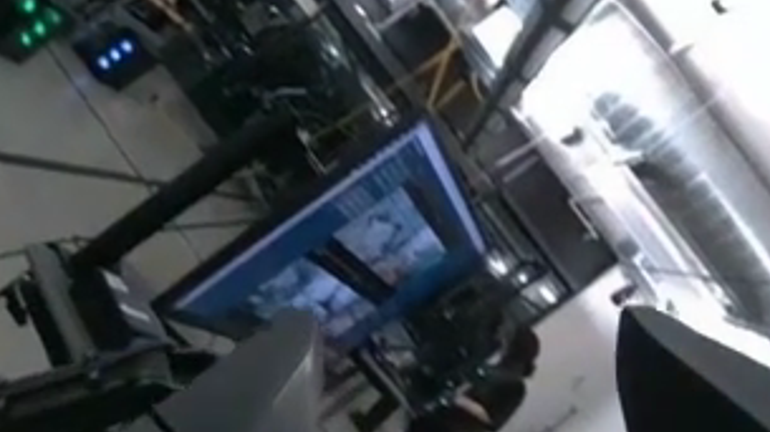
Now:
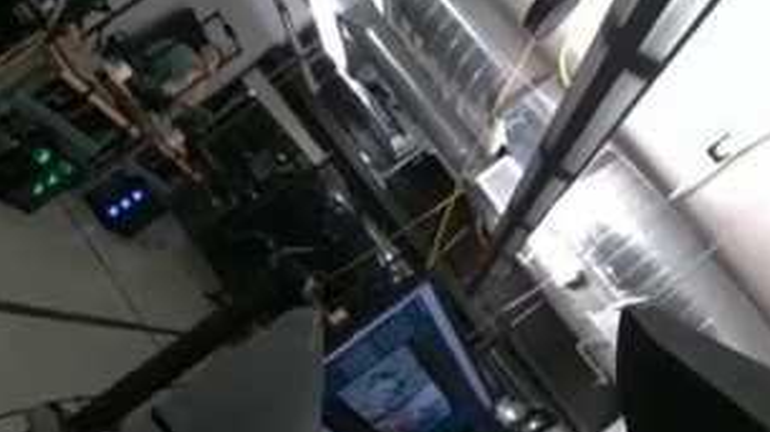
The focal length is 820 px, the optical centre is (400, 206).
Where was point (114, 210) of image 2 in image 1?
[105, 62]
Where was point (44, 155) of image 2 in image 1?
[29, 3]
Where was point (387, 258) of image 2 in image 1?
[382, 114]
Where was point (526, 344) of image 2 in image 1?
[518, 199]
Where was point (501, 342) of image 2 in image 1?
[494, 197]
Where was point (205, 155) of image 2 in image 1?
[196, 5]
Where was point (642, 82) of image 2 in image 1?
out of view
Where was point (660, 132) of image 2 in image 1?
out of view
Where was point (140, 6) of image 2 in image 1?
out of view
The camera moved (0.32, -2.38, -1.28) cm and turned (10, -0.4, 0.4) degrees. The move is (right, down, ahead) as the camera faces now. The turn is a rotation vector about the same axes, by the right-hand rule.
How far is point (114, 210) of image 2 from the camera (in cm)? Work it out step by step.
In image 1: (105, 62)
Lens distortion: small
Without the rotation = (105, 62) rotated by (-10, 0.4, -0.4) degrees = (115, 209)
Disparity in x = 115 − 114 = 1 px, too small to triangulate
Estimated depth ≈ 568.0 cm
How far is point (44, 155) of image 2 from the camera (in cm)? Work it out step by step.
In image 1: (29, 3)
Lens distortion: small
Without the rotation = (29, 3) rotated by (-10, 0.4, -0.4) degrees = (45, 153)
Disparity in y = 153 − 155 = -2 px, too small to triangulate
Estimated depth ≈ 502.2 cm
